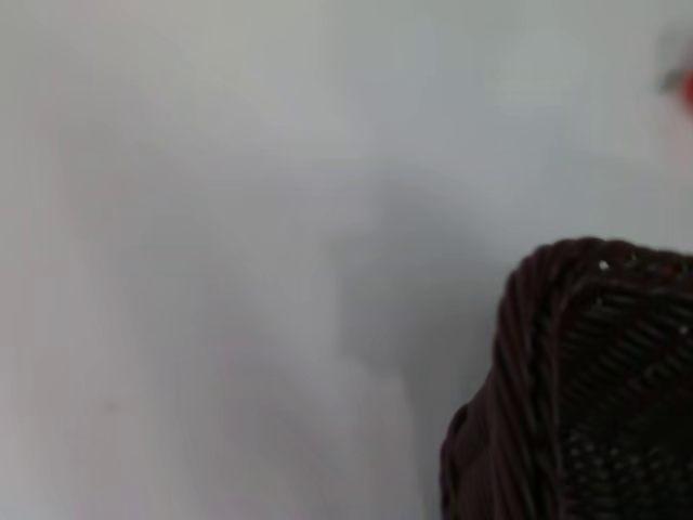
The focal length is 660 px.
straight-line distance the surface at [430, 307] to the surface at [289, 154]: 11.3 cm
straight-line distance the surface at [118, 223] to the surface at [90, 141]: 5.1 cm
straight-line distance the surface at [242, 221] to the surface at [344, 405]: 10.8 cm
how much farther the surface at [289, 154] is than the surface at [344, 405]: 5.6 cm
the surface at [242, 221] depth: 34.1 cm
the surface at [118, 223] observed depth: 32.6 cm
